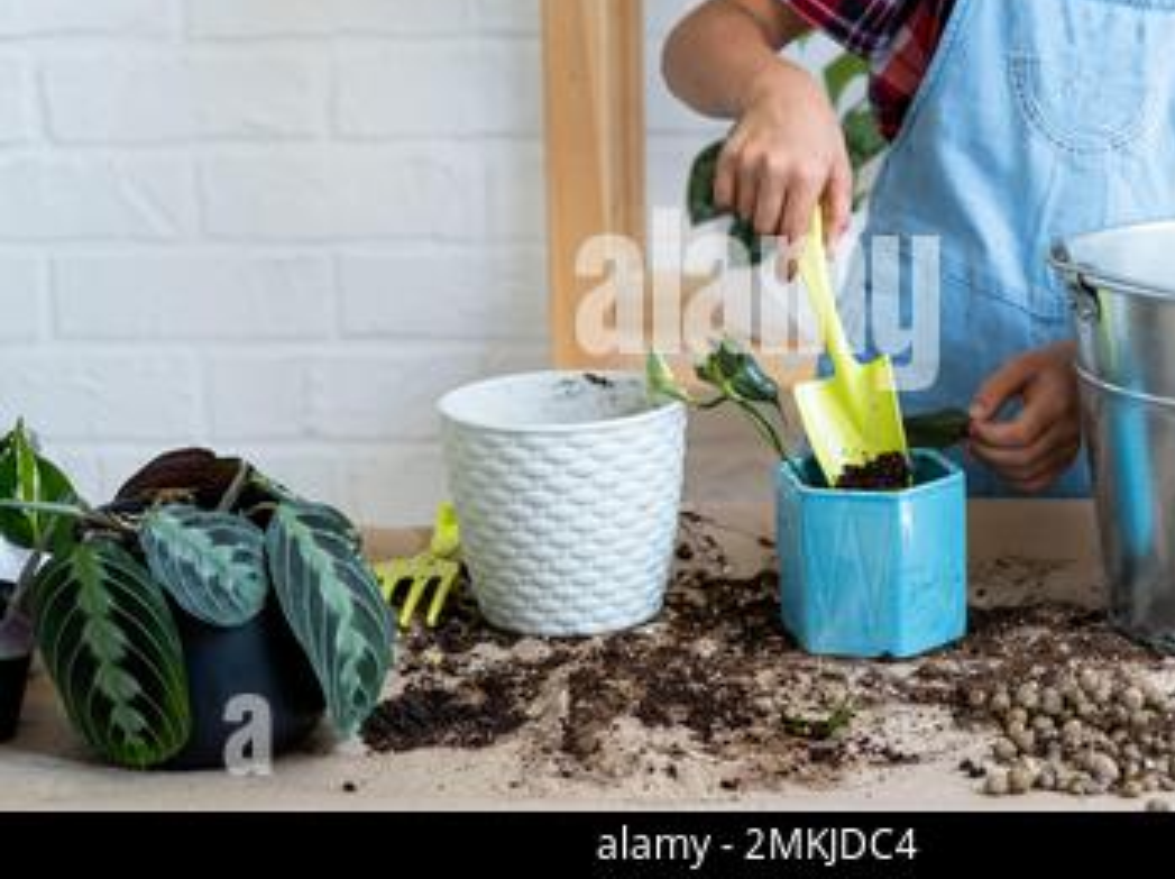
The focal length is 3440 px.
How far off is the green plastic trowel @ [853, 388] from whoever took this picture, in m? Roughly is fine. 2.15 m
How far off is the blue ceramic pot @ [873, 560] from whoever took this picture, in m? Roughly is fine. 2.06 m
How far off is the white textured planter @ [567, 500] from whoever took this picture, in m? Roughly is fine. 2.08 m
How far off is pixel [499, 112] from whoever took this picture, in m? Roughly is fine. 3.47 m
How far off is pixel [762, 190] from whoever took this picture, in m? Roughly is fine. 2.18 m
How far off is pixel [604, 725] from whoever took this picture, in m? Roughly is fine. 1.98 m
